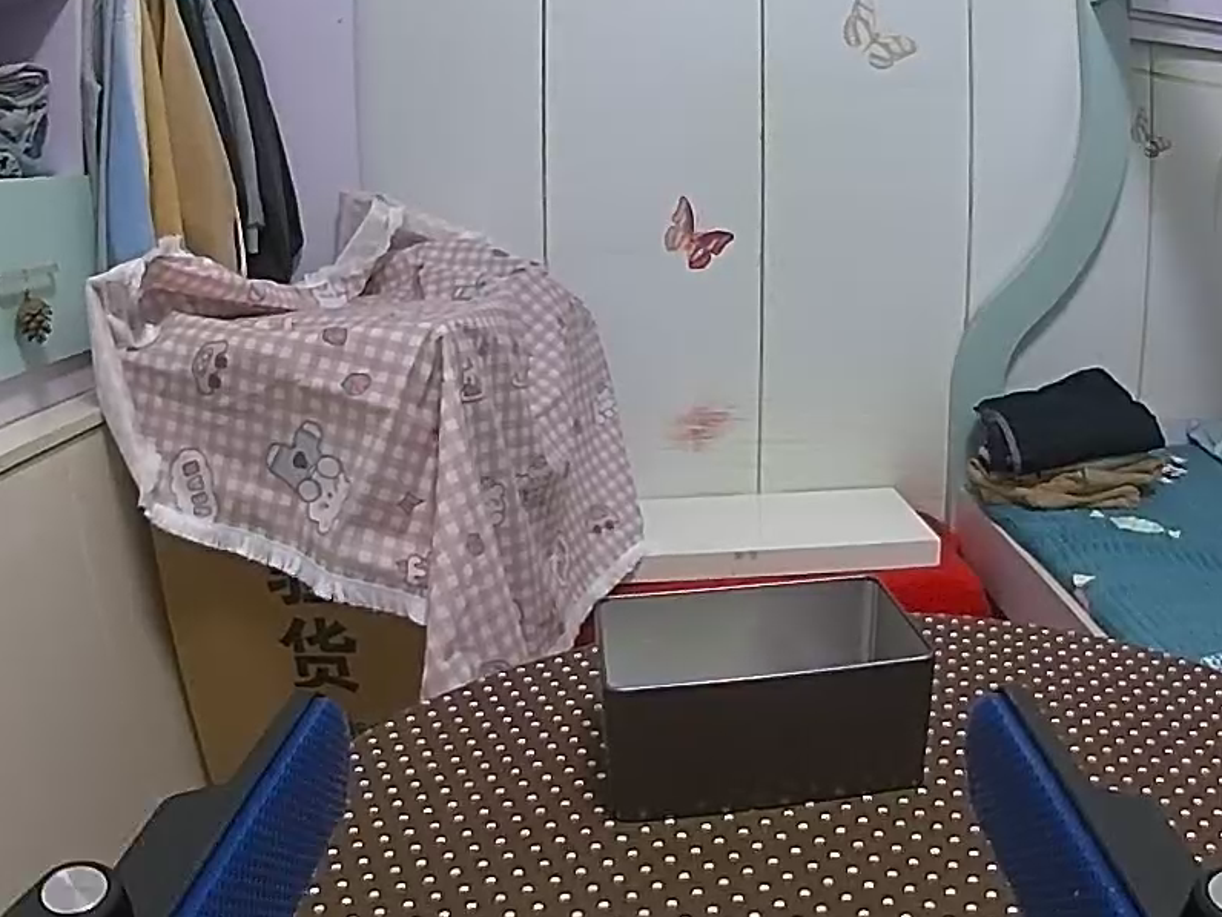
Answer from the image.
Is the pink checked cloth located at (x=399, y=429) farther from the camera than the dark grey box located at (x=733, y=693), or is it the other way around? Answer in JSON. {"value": "pink checked cloth"}
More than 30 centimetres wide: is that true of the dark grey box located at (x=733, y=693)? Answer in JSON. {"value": false}
